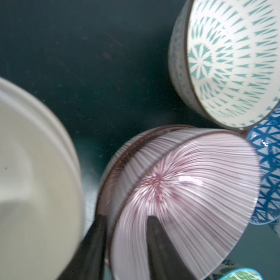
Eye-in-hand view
(1) How much approach distance remains between the fingertips and the top pink bowl @ (184, 193)? No need to be exact.
Solution: 40 mm
(2) Please say if the top pink bowl @ (184, 193) is on the left or right of the tool.
Solution: right
